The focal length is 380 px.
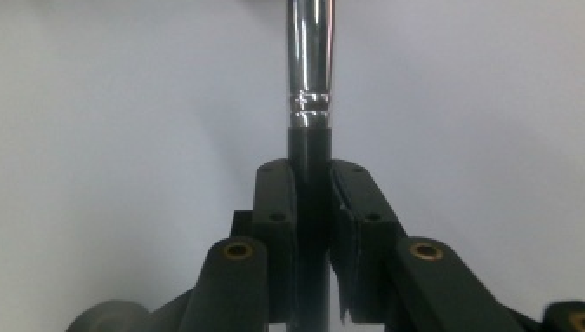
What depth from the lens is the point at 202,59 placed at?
241mm

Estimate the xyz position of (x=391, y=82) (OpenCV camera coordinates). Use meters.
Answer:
(0.058, -0.049, 0.223)

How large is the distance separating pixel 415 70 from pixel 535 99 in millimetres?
65

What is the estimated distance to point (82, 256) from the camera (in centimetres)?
17.1

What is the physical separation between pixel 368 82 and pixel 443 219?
91mm

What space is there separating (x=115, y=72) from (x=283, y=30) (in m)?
0.114

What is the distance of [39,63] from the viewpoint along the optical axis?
24.6 cm

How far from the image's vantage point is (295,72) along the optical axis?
83 mm

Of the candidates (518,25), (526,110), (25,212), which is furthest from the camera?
(518,25)

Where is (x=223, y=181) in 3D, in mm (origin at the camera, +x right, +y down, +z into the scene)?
(-36, 8, 191)

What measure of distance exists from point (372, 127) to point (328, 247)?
12.5cm

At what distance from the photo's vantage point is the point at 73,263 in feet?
0.556

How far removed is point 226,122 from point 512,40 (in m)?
0.183

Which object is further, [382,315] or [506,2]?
[506,2]

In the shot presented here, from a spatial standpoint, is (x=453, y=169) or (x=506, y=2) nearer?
(x=453, y=169)

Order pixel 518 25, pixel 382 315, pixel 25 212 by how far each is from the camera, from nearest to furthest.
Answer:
pixel 382 315 < pixel 25 212 < pixel 518 25

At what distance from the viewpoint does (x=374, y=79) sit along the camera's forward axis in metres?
0.225

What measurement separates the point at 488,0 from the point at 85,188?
0.279 metres

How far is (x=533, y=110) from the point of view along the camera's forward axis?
0.681 ft

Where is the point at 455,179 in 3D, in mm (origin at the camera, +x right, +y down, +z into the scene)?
(79, 7, 186)

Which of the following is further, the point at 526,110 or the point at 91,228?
the point at 526,110

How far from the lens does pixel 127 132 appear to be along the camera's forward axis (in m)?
0.211

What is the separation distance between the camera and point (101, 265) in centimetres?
16.9
